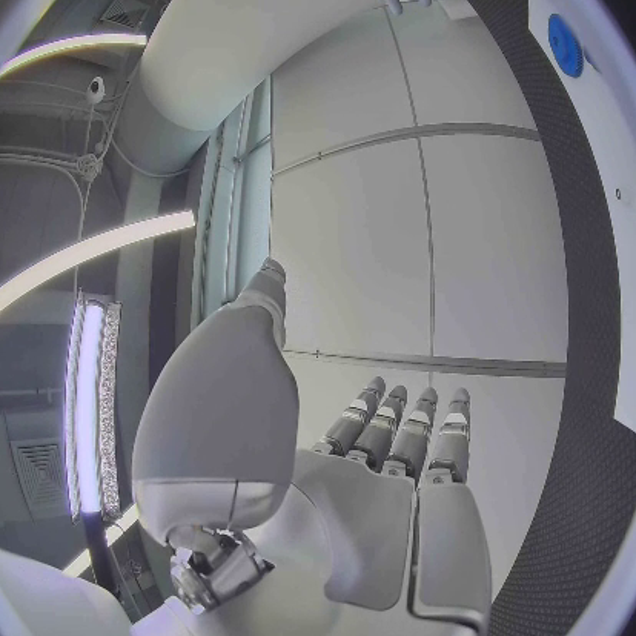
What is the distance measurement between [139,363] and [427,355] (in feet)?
7.437

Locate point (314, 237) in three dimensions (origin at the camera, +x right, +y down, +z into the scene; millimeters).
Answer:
(-18, -345, 1088)

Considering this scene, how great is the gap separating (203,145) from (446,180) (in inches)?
83.42

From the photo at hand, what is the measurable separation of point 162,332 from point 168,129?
1.417 meters

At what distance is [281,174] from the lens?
3.972 feet

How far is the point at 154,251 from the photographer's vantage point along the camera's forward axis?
157.3cm

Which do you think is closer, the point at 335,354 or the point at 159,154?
the point at 335,354

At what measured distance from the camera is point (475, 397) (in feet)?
2.235

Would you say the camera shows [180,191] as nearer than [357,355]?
No

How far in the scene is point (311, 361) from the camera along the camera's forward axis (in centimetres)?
108.6

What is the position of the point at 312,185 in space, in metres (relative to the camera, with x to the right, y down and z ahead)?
(-0.024, -0.597, 1.092)

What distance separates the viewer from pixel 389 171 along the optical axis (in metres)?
0.861

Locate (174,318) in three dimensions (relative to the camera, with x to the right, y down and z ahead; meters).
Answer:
(-1.330, -0.013, 1.663)

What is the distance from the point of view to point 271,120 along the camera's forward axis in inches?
49.34

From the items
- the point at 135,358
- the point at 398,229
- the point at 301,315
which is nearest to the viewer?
the point at 398,229

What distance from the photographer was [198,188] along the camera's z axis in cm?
163.3

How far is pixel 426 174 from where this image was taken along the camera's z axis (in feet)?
2.539

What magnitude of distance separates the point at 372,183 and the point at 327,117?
0.477m

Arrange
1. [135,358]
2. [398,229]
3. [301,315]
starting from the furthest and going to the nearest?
[135,358], [301,315], [398,229]

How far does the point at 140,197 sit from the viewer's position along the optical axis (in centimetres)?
145.7

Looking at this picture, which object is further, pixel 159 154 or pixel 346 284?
pixel 159 154

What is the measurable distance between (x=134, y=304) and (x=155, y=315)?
250 millimetres

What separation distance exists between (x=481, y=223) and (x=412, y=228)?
0.292 meters
